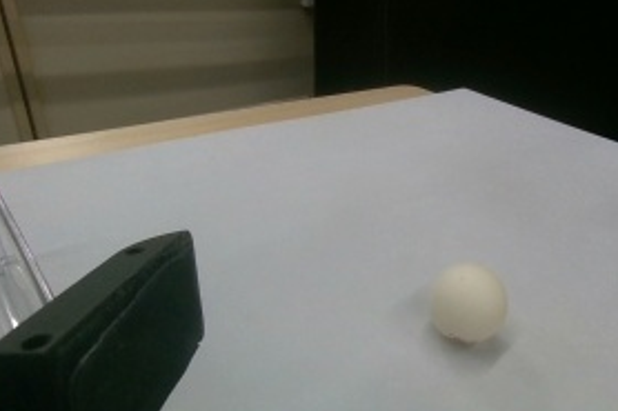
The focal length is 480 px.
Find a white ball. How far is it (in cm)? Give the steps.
Position in the image: (470, 298)
Edges: (469, 265), (469, 343)
Size in pixels = 343 - 265 = 78 px
Actual size ~ 3.7 cm
Depth = focal length * actual size / size in pixels = 480 * 3.7 / 78 = 22.8 cm
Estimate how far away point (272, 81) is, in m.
1.760
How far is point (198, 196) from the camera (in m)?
0.344
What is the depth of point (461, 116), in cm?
57.2
